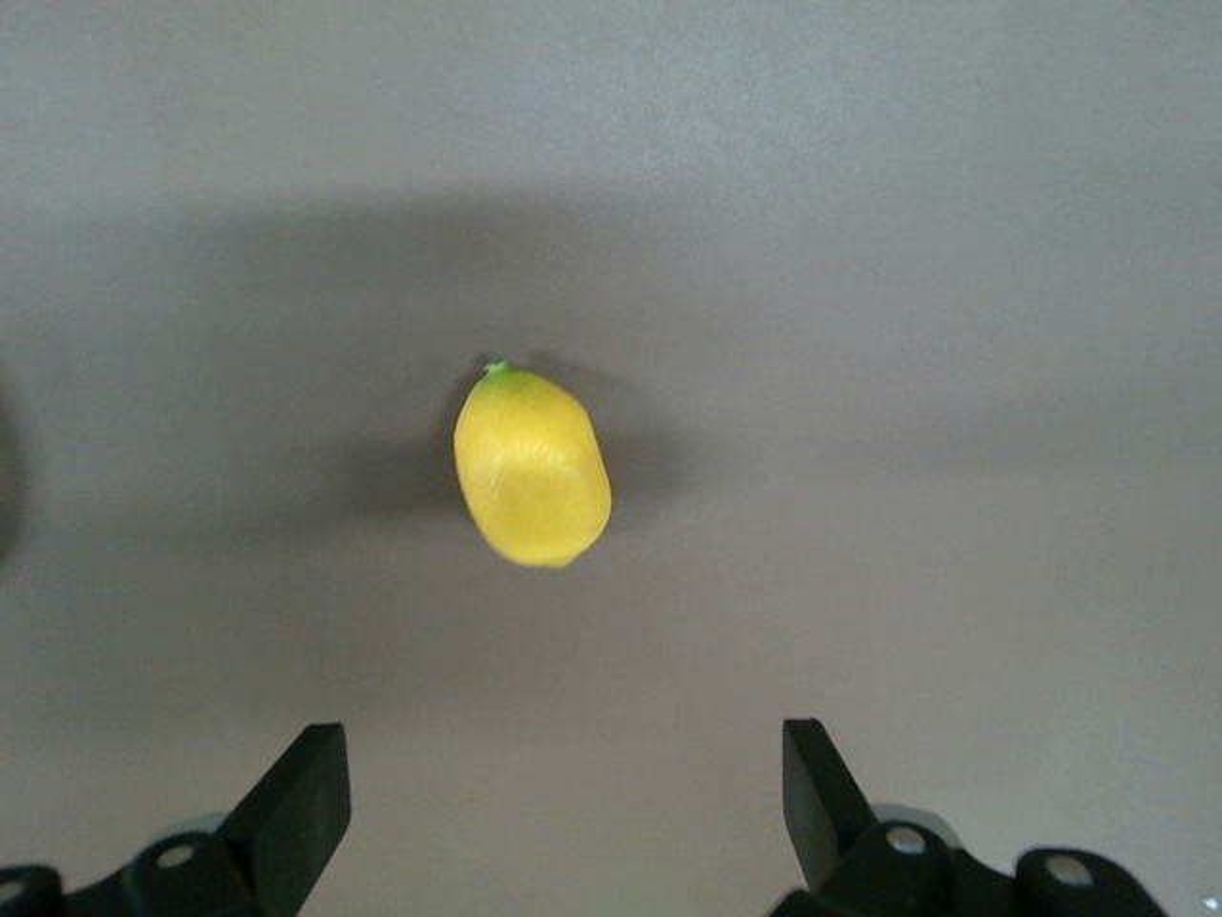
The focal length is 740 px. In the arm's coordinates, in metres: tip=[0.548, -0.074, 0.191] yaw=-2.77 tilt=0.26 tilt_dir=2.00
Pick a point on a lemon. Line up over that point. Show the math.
Lemon: pixel (531, 465)
Spot straight below the gripper: (578, 476)
Error right in the picture ≈ -0.018 m
Error up in the picture ≈ 0.006 m
Picture right, in the arm's axes = (cos(yaw), sin(yaw)) = (cos(-2.77), sin(-2.77)) = (-0.932, -0.363)
Picture up, in the arm's axes = (-sin(yaw), cos(yaw)) = (0.363, -0.932)
Move = error right · picture right + error up · picture up = -0.018 · (-0.932, -0.363) + 0.006 · (0.363, -0.932) = (0.019, 0.001) m
Target = tip + move = (0.548, -0.074) + (0.019, 0.001) = (0.567, -0.073) m
Length of the move = √(0.019² + 0.001²) = 0.019 m
Lined up before the move (within 0.02 m)? 0.019 < 0.02, so yes
